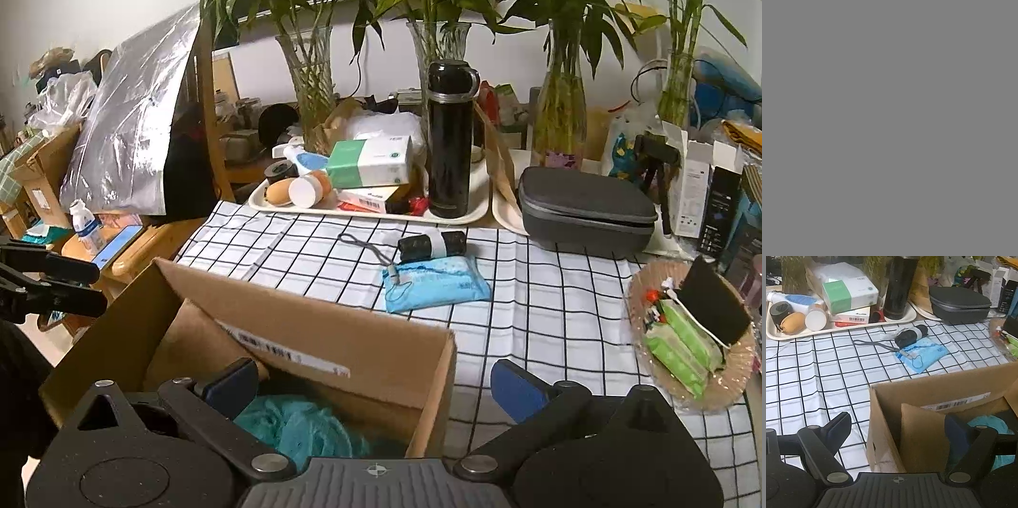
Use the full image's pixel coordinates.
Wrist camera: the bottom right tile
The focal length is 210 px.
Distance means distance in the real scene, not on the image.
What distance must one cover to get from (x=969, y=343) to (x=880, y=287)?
33.0 centimetres

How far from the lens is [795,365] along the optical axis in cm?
41.4

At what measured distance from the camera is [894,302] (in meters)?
0.542

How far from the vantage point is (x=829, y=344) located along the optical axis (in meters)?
0.473

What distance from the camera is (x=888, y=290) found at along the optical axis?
0.526 m

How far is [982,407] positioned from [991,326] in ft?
1.392

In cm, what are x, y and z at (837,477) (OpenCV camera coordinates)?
(-1.8, 3.3, 6.3)

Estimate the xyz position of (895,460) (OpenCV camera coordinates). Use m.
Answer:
(0.003, 0.064, 0.160)

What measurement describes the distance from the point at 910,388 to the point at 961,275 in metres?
0.672

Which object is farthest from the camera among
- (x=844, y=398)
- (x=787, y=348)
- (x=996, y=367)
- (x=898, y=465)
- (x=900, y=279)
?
(x=900, y=279)

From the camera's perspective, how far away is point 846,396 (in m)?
0.390

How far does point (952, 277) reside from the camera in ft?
2.339

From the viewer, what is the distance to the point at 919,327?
507 millimetres

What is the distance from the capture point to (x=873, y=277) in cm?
58.6

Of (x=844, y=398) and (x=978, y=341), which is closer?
(x=844, y=398)

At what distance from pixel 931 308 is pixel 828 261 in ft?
1.914

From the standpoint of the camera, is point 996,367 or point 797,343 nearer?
point 996,367
